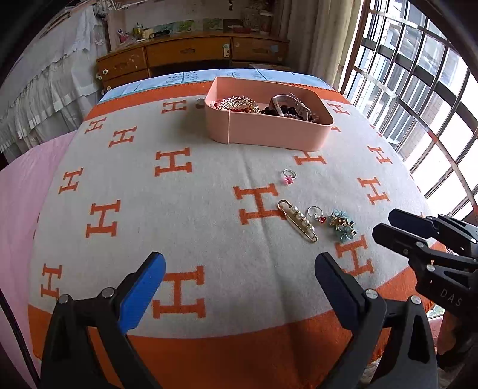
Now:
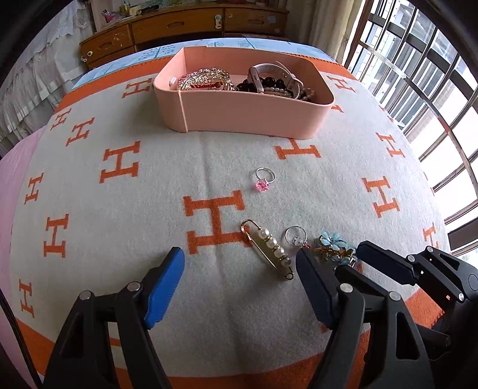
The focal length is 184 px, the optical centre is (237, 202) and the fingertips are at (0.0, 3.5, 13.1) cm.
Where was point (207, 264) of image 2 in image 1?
[256, 231]
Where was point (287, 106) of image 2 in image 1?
[300, 126]
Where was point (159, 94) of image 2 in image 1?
[210, 112]
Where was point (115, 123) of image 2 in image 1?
[160, 132]
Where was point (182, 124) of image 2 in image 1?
[226, 137]
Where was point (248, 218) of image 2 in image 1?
[282, 199]
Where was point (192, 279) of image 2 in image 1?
[244, 242]
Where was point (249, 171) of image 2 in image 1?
[278, 171]
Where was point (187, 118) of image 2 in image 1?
[230, 132]
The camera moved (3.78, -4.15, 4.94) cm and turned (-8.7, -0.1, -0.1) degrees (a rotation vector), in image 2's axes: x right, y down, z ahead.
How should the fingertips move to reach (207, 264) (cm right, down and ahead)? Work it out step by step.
Same point in image 1: (256, 231)
Lens distortion: small
Without the rotation = (256, 231) rotated by (8.7, 0.1, 0.1) degrees = (256, 203)
Shift in y = 203 − 264 = -61 px
Pixels from centre = 203 − 202 = 1 px
Depth = (focal length × move down − pixels from centre × move ahead) / shift = (184 × (-4.15) − 1 × 4.94) / (-61) = (-763.6 − 4.94) / (-61) = -768.54 / (-61) = 12.6 cm
Right of the camera ≈ -2.2 cm
Down from the camera ≈ 4.5 cm
Offset = (right, down, depth) − fingertips = (-2.2, 4.5, 12.6) − (0.0, 3.5, 13.1) = (-2.2, 1.0, -0.5) cm
Between the fingers? maybe
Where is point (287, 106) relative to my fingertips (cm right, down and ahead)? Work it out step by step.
Same point in image 1: (300, 126)
Lens distortion: too large to triangulate
Estimated depth ≈ 13.5 cm
Right of the camera ≈ 4.2 cm
Down from the camera ≈ -8.1 cm
Offset = (right, down, depth) − fingertips = (4.2, -8.1, 13.5) − (0.0, 3.5, 13.1) = (4.2, -11.6, 0.4) cm
Between the fingers? no
